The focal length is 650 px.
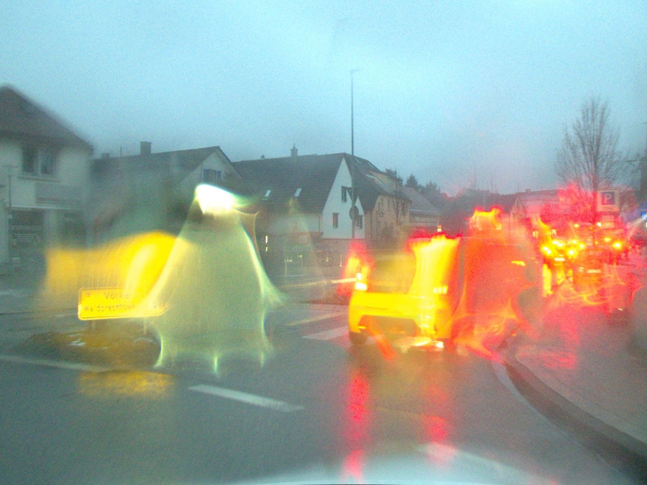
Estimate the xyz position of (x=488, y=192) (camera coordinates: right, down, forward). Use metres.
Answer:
(14.27, -4.14, 55.91)

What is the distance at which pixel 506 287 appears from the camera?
20.8 meters

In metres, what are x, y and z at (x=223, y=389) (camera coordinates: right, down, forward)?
(-1.09, 1.52, 7.14)

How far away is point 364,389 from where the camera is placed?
9.56m

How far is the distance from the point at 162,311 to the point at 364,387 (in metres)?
3.32

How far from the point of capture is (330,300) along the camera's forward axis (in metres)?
16.9

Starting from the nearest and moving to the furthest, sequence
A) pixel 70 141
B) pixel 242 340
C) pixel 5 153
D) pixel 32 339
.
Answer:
pixel 32 339
pixel 242 340
pixel 5 153
pixel 70 141

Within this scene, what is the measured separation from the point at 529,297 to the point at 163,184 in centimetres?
2906

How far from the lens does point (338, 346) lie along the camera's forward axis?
10.3m

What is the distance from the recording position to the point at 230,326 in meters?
11.5

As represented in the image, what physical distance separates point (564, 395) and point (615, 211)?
20322mm

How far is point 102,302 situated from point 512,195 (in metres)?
63.3

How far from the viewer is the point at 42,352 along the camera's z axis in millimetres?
9368

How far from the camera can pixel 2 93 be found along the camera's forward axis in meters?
34.8

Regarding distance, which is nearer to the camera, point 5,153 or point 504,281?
point 504,281

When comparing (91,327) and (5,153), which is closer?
(91,327)

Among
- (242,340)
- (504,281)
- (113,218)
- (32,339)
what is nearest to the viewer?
(32,339)

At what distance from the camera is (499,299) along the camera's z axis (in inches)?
822

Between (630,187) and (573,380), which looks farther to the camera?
(630,187)

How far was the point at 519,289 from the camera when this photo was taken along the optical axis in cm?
2070

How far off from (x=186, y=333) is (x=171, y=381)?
282 cm

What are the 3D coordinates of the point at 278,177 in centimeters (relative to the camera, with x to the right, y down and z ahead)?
(-437, -593, 6280)

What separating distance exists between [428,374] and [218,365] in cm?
300
